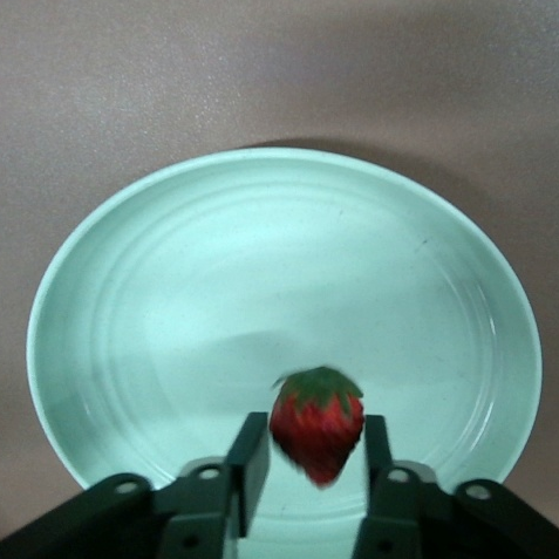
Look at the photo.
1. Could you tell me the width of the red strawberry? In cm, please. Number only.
3.4
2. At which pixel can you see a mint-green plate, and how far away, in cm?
(200, 293), 18.5 cm
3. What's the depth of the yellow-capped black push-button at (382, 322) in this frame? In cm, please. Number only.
Can't see any yellow-capped black push-button
